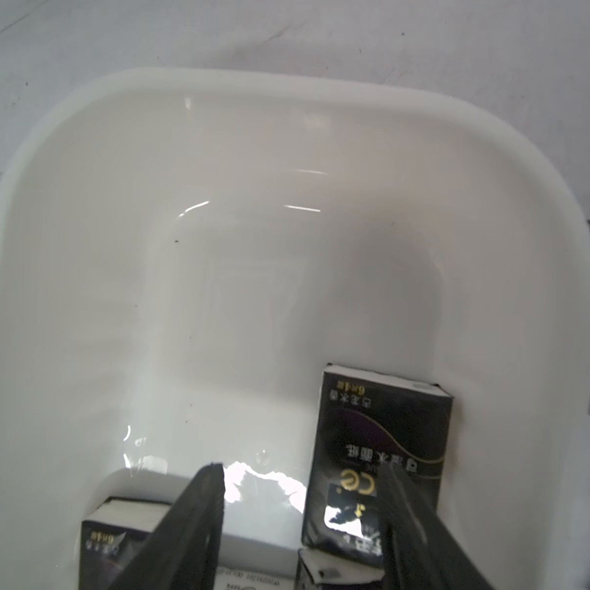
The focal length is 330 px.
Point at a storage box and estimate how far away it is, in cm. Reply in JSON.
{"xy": [250, 86], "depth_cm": 8.4}
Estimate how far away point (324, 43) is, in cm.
14.6
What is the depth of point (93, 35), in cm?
16.4
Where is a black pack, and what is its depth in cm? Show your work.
Position in the image: (382, 439)
Opposite edges: (312, 460), (441, 479)
Size in pixels = √((441 - 312)² + (479 - 460)²) = 130 px
Actual size ≈ 4.6 cm
Distance from the camera = focal length · actual size / size in pixels = 330 · 4.6 / 130 = 11.7 cm
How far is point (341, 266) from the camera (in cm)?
14.3
